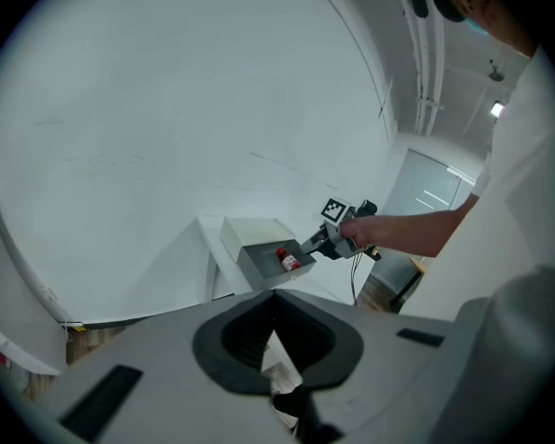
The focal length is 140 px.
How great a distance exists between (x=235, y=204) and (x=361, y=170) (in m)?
1.51

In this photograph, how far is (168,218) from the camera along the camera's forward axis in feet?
1.47

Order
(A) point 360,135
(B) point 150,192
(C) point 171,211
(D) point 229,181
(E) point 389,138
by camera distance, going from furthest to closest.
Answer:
(E) point 389,138, (A) point 360,135, (D) point 229,181, (C) point 171,211, (B) point 150,192

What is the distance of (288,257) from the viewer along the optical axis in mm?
440

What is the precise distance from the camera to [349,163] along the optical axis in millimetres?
1155

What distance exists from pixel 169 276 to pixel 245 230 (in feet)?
1.65

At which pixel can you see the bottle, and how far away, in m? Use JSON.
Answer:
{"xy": [288, 260], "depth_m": 0.432}

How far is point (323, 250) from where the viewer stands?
1.296ft

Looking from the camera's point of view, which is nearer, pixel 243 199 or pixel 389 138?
pixel 243 199

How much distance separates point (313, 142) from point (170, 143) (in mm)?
708

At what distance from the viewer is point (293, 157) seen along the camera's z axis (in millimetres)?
709

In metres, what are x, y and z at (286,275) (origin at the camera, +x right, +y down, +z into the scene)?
(0.024, 0.141, 0.359)

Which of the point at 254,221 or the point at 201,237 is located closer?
the point at 254,221

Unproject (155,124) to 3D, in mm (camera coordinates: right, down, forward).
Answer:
(-356, -292, 282)

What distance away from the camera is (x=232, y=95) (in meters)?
0.38

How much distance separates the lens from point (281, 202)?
82.3 cm

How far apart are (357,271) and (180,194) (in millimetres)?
831

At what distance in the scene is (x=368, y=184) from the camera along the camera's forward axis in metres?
1.86
